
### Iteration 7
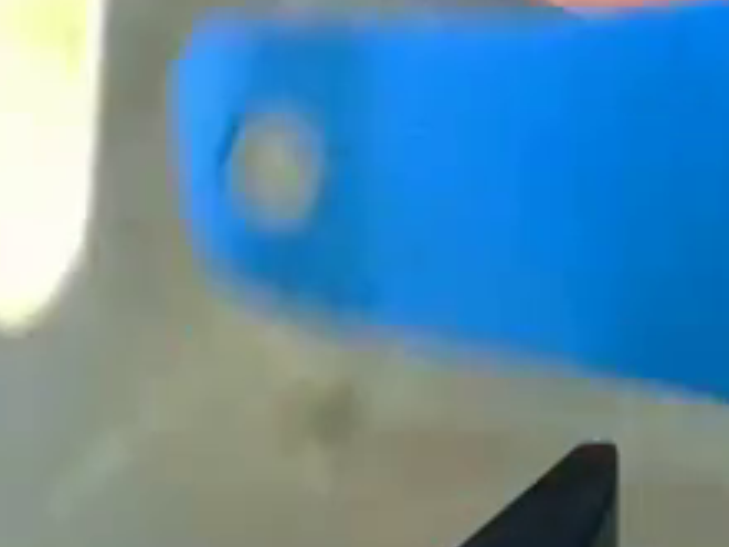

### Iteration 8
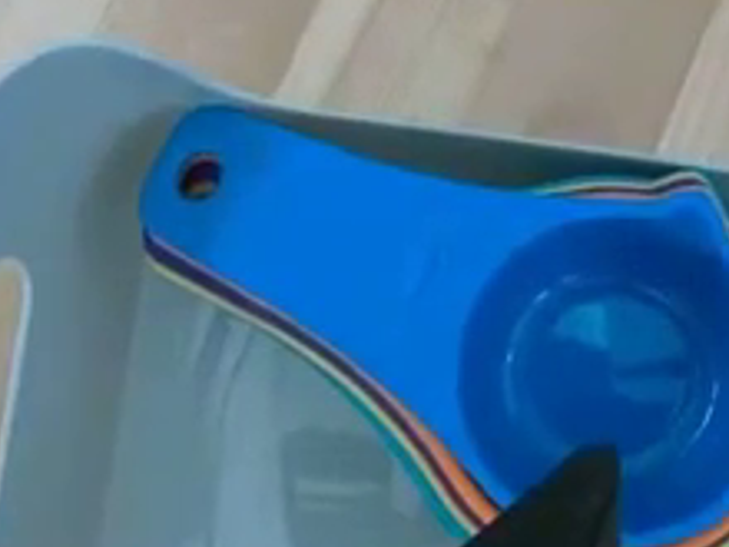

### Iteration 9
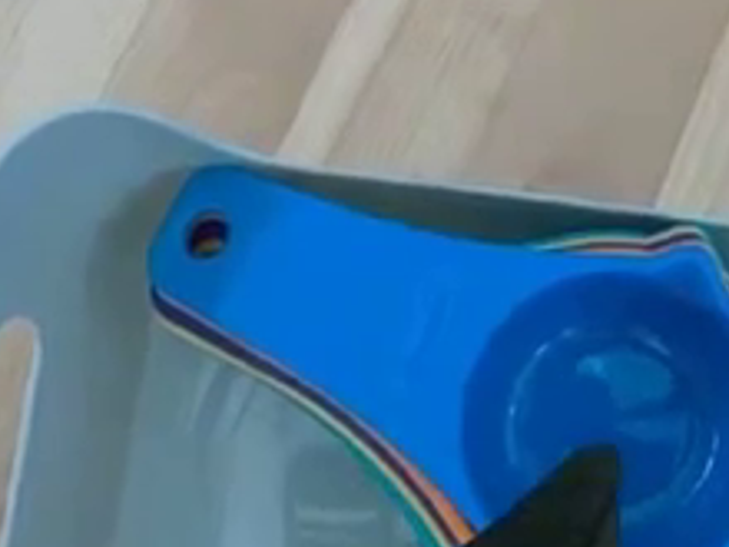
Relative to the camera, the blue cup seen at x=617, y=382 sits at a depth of 21.0cm.
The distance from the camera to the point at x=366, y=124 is 28.6cm.
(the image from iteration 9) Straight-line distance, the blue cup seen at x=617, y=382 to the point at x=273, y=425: 9.9cm.
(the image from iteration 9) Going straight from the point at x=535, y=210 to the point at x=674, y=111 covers 7.7cm.
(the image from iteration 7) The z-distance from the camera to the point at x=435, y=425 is 17.4cm.
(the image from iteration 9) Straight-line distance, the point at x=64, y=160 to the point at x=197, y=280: 3.2cm.
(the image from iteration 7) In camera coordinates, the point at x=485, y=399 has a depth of 17.1cm.
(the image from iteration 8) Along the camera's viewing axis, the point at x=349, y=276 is 20.8cm out.
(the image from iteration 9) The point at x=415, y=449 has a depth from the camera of 20.4cm.
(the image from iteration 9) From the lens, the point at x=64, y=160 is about 21.4cm away.
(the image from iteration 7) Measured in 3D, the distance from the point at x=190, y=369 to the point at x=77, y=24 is 5.4cm.
